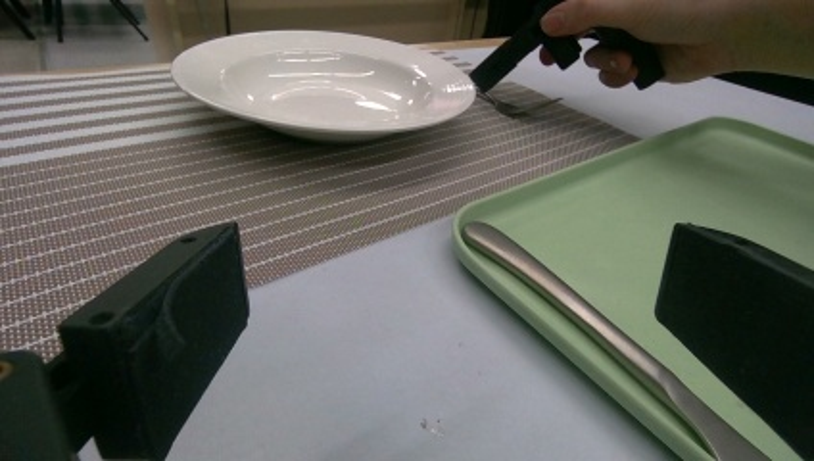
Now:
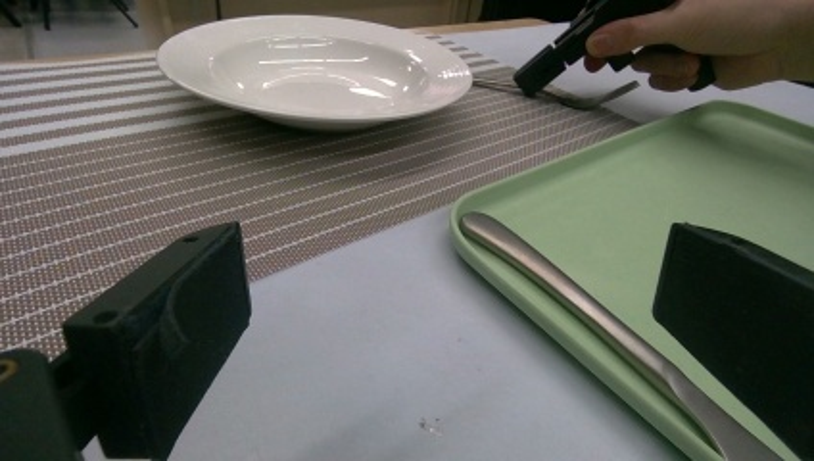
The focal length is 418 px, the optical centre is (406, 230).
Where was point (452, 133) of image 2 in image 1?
[454, 146]
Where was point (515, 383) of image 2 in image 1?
[514, 387]
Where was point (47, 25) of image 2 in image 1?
[60, 38]
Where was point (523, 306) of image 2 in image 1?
[523, 312]
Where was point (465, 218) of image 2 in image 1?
[467, 227]
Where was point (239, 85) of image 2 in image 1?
[248, 97]
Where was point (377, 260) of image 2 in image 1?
[381, 266]
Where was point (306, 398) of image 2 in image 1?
[310, 398]
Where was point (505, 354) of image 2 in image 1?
[505, 359]
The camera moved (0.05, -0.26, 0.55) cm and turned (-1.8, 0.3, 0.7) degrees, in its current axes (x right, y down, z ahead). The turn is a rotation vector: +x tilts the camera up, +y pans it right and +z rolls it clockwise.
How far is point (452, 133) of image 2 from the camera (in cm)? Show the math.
Match in image 1: (454, 146)
Lens distortion: small
Without the rotation = (454, 146) rotated by (1.8, -0.3, -0.7) degrees = (451, 132)
Disparity in x = 451 − 452 = -1 px, too small to triangulate
Estimated depth ≈ 30.0 cm
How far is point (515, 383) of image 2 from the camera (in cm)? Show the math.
Match in image 1: (514, 387)
Lens distortion: small
Without the rotation = (514, 387) rotated by (1.8, -0.3, -0.7) degrees = (512, 371)
Disparity in y = 371 − 383 = -12 px
Pixels from centre = 371 − 230 = 141 px
Depth = (focal length × move down − pixels from centre × move ahead) / disparity = (418 × (-0.26) − 141 × 0.55) / (-12) = (-108.68 − 77.55) / (-12) = -186.23 / (-12) = 15.5 cm
